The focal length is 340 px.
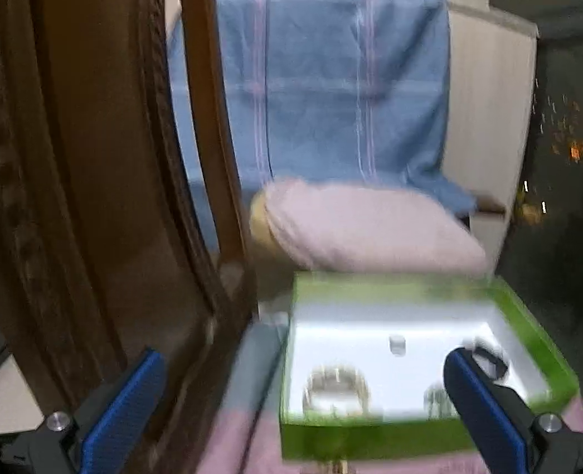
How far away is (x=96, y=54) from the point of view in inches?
5.55

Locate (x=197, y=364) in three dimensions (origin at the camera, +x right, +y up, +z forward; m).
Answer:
(-0.069, -0.092, 0.231)

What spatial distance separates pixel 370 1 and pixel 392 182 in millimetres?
601

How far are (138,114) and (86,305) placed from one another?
119 millimetres

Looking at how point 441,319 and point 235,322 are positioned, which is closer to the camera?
point 235,322

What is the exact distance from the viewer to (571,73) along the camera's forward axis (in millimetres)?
765

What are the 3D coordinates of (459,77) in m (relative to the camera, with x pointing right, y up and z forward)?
(0.557, 0.543, 0.962)

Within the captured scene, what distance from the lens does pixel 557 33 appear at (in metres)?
0.745

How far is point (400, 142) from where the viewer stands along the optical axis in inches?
40.05

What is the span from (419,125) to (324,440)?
3.265 ft

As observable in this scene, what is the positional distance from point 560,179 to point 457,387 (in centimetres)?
120.1

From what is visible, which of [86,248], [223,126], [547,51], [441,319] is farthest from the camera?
[547,51]

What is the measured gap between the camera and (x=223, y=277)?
13.54 inches

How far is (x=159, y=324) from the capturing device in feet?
0.642

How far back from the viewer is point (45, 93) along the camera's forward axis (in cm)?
10.9

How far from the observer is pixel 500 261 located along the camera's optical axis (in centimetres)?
122.8

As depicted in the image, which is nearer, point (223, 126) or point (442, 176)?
point (223, 126)

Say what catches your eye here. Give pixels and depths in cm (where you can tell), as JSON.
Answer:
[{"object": "gold bangle", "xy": [335, 389]}, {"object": "black band", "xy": [489, 357]}, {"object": "green box", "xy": [358, 442], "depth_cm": 22.6}, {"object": "small silver ring", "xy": [396, 344]}]
